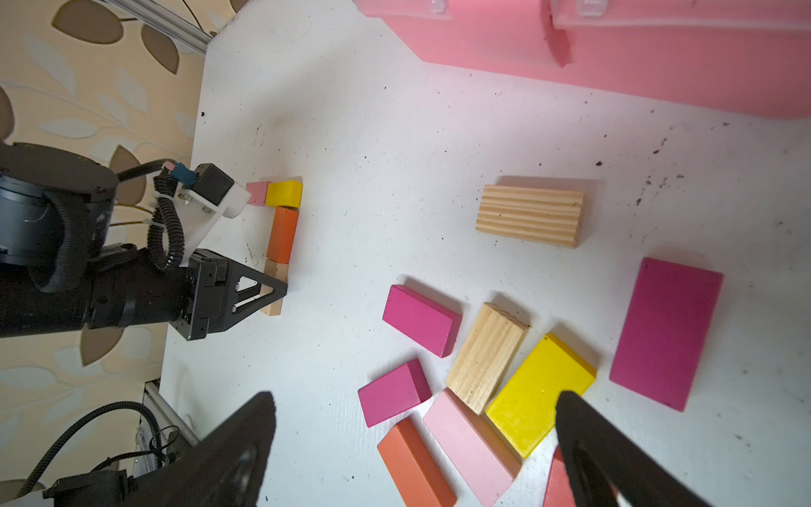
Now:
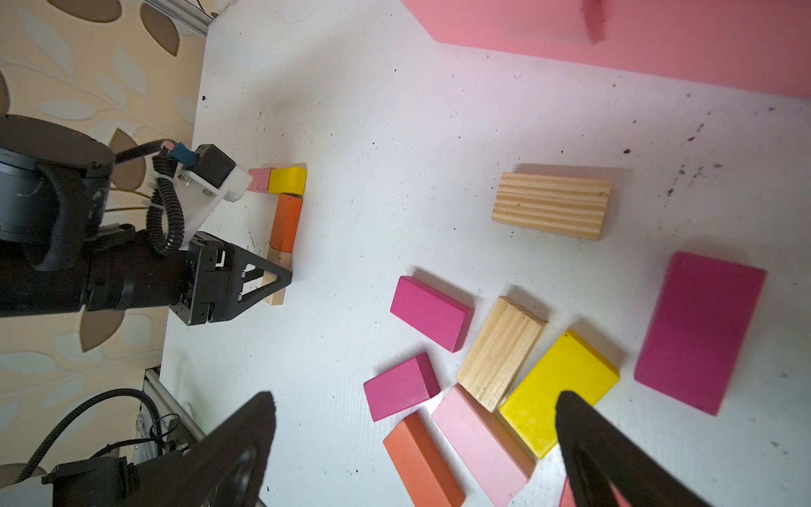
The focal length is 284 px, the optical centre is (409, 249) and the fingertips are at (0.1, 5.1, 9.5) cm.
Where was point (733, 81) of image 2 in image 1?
[690, 99]
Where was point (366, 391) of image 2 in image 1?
[361, 397]
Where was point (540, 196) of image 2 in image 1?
[520, 206]
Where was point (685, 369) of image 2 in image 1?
[654, 368]
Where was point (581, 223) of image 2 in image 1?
[558, 232]
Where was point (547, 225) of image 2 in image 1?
[527, 234]
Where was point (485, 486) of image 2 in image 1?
[474, 487]
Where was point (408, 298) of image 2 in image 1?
[399, 306]
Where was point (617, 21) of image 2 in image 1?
[581, 47]
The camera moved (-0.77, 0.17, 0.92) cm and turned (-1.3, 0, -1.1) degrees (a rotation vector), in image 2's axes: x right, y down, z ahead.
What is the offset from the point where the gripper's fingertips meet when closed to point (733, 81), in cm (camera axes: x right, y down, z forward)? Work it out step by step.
In image 1: (690, 99)
Lens distortion: small
Without the rotation = (690, 99) rotated by (1.3, 0, 1.1) degrees = (696, 96)
Disparity in x = 696 - 733 = -37 px
Pixels from centre = 696 - 409 = 287 px
Depth = (focal length * move right - pixels from centre * move ahead) / disparity = (284 * (-0.77) - 287 * 0.92) / (-37) = (-218.68 - 264.04) / (-37) = -482.72 / (-37) = 13.0 cm
Right of the camera ≈ 14.9 cm
Down from the camera ≈ -7.2 cm
From the fingertips = (right, down, depth) - fingertips = (14.9, -7.2, 13.0) - (0.1, 5.1, 9.5) = (14.8, -12.3, 3.5) cm
If I closed now, would that point be between the fingertips? no
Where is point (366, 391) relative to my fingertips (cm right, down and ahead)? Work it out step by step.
In image 1: (361, 397)
Lens distortion: small
Without the rotation = (361, 397) rotated by (1.3, 0, 1.1) degrees = (359, 388)
Disparity in x = 359 - 366 = -7 px, too small to triangulate
Depth ≈ 22.5 cm
Right of the camera ≈ -3.4 cm
Down from the camera ≈ 10.4 cm
From the fingertips = (right, down, depth) - fingertips = (-3.4, 10.4, 22.5) - (0.1, 5.1, 9.5) = (-3.5, 5.3, 13.0) cm
If I closed now, would that point be between the fingertips? no
